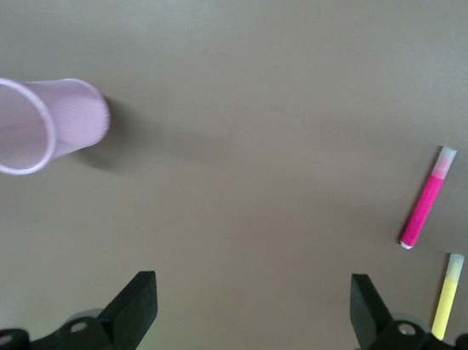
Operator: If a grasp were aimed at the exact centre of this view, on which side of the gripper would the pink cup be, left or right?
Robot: left
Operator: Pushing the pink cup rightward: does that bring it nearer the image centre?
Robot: yes
